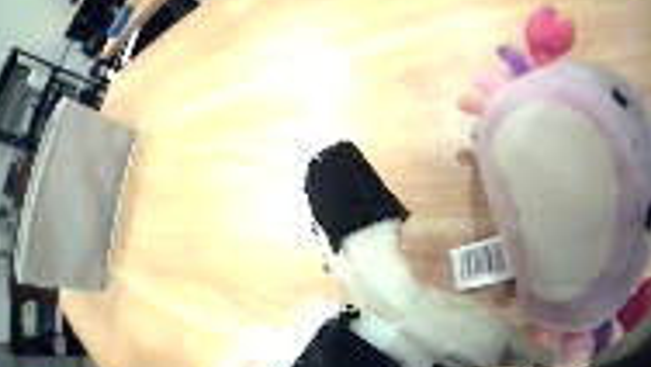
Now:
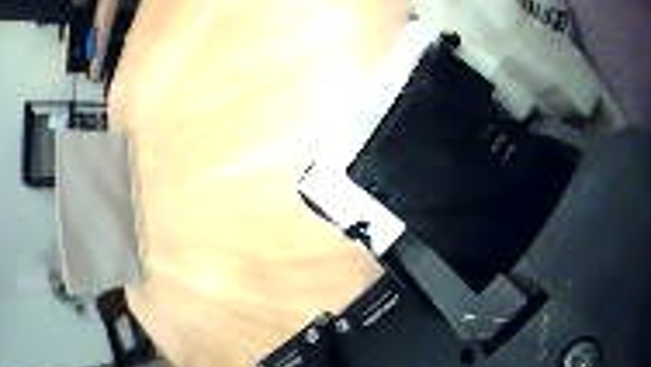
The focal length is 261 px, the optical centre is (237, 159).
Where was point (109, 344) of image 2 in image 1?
[9, 324]
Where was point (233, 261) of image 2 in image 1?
[272, 313]
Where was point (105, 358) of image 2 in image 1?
[2, 336]
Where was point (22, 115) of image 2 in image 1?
[4, 59]
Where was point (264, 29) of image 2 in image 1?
[385, 116]
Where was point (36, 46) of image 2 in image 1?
out of view
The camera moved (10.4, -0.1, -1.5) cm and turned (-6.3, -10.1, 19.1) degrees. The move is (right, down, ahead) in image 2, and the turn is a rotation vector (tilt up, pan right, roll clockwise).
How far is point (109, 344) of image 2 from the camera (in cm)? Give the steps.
In image 1: (9, 324)
Lens distortion: too large to triangulate
Depth ≈ 216.6 cm
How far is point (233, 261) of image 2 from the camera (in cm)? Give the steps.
In image 1: (272, 313)
Lens distortion: too large to triangulate
Depth ≈ 21.4 cm
